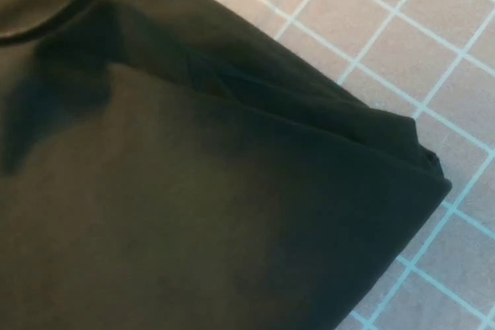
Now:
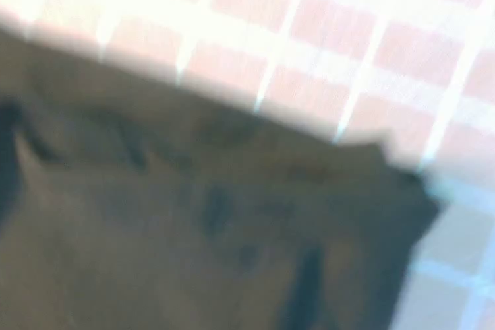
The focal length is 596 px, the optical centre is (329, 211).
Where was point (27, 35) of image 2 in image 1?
out of view
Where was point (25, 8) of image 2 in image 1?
out of view
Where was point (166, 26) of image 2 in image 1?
out of view
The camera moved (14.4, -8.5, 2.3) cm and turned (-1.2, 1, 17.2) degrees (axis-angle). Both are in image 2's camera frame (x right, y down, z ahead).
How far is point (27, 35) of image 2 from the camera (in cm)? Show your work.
Same point in image 1: out of view, so can't triangulate
Estimated depth ≈ 33.5 cm
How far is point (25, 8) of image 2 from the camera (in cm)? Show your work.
Same point in image 1: out of view, so can't triangulate
Estimated depth ≈ 33.6 cm
